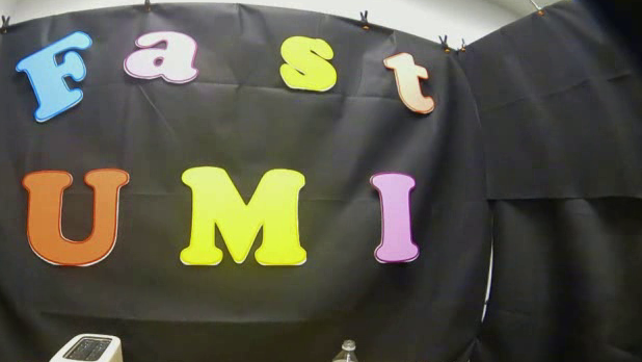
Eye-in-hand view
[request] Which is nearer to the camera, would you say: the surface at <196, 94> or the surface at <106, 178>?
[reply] Of the two, the surface at <196, 94> and the surface at <106, 178>, the one nearest the camera is the surface at <106, 178>.
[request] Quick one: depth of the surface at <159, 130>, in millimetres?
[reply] The camera is separated from the surface at <159, 130> by 806 millimetres.
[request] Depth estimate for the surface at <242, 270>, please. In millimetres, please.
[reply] The camera depth at the surface at <242, 270> is 804 millimetres.
